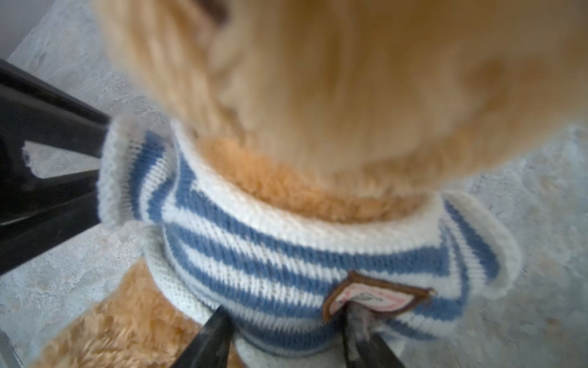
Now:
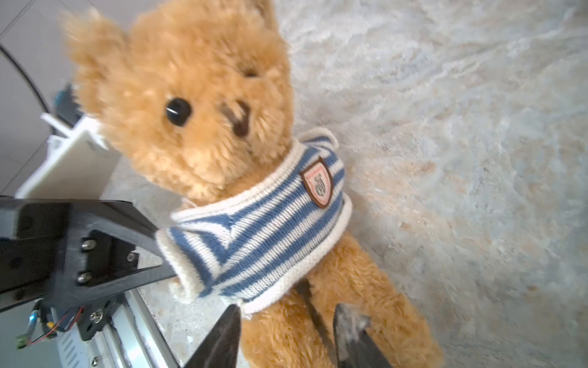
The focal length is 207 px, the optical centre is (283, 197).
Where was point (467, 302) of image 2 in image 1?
[471, 344]
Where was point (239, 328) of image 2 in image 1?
moved
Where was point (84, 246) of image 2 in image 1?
out of view
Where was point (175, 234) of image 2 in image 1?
moved
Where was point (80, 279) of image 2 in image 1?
out of view
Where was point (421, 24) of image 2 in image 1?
out of view
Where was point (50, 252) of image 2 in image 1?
out of view
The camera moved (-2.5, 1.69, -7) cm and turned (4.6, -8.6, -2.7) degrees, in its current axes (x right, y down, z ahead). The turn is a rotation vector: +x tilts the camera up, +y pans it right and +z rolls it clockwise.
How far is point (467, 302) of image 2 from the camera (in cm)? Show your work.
In image 1: (471, 344)
Lens distortion: small, but non-square pixels can throw off triangulation
Depth ≈ 16.9 cm
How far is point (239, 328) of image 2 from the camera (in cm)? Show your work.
In image 1: it moved, so can't triangulate
Depth ≈ 8.6 cm
